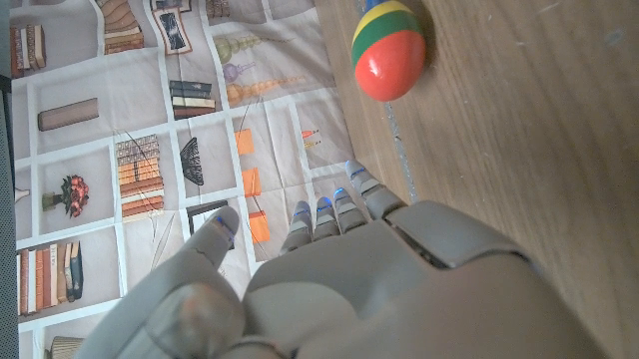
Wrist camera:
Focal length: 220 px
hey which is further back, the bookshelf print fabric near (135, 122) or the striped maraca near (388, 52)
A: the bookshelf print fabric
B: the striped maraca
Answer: A
